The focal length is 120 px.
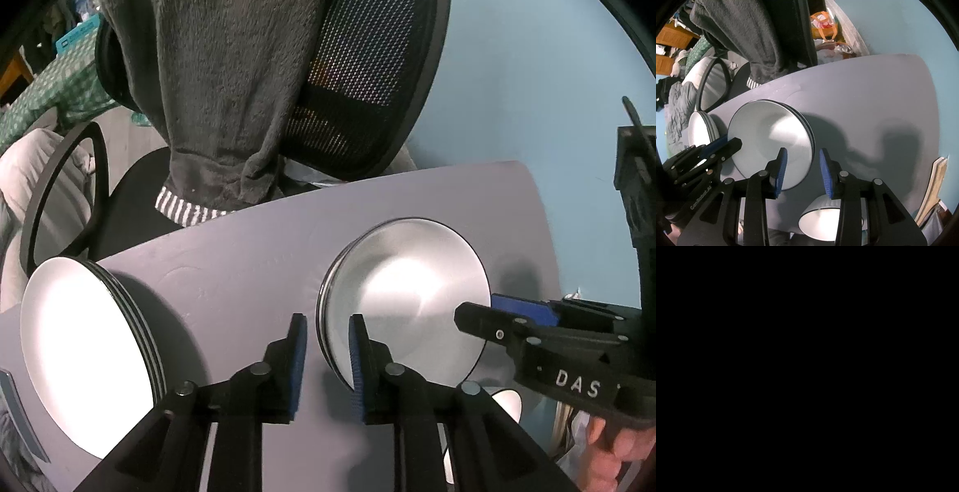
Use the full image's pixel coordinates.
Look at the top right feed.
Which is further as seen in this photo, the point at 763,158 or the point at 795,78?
the point at 795,78

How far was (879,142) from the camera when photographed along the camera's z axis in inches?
6.10

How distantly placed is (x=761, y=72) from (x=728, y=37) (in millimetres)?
201

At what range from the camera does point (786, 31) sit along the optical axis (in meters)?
0.19

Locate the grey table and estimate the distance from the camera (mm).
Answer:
[864, 91], 156 mm

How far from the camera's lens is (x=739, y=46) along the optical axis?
287 millimetres

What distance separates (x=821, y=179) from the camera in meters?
0.18

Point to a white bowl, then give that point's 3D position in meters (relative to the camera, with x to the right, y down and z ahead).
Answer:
(822,221), at (0.027, 0.140, 0.120)

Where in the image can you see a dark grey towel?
[741,28]

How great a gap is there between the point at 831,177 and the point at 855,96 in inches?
5.13

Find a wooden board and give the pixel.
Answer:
(936, 179)

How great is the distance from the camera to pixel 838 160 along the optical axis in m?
0.17

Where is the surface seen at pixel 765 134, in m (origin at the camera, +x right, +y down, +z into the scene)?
(-0.055, 0.017, 0.160)

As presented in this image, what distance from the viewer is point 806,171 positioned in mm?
120

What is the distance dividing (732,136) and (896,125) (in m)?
0.24

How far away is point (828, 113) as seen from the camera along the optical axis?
173 millimetres

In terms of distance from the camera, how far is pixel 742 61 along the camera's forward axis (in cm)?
97.6

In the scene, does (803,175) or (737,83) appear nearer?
(803,175)

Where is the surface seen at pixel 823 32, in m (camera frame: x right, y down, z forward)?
(0.115, -0.526, 0.529)

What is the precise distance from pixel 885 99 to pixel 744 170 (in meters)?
0.23

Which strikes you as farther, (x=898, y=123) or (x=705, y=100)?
(x=705, y=100)
